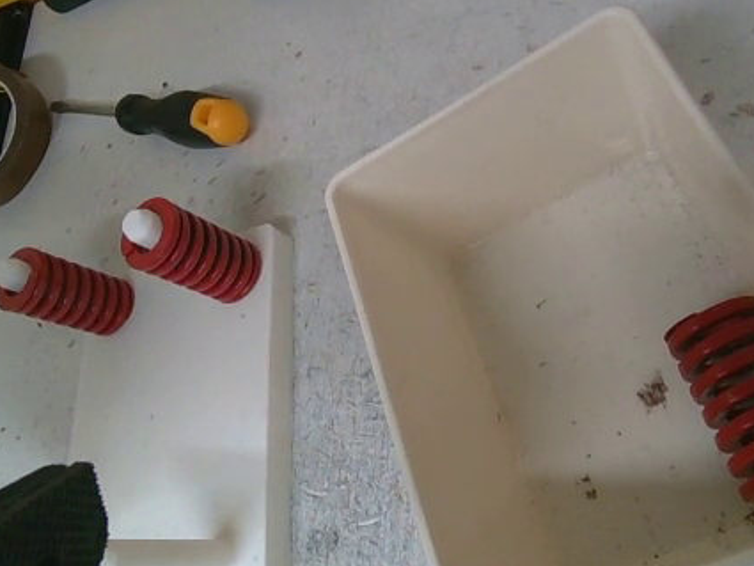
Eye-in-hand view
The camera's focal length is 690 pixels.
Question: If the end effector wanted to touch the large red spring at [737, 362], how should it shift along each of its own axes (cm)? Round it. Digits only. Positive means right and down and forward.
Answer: 8, 4, 8

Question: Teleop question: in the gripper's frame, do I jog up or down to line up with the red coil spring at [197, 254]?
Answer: down

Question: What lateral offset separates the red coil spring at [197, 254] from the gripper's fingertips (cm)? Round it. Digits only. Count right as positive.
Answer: -9

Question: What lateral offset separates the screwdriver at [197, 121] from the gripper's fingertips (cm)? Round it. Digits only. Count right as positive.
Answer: -11

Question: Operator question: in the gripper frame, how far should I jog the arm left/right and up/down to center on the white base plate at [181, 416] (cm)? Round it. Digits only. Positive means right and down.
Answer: -10, 12

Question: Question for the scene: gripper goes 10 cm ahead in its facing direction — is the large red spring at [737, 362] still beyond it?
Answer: No

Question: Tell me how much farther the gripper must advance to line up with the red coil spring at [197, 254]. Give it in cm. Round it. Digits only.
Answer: 17

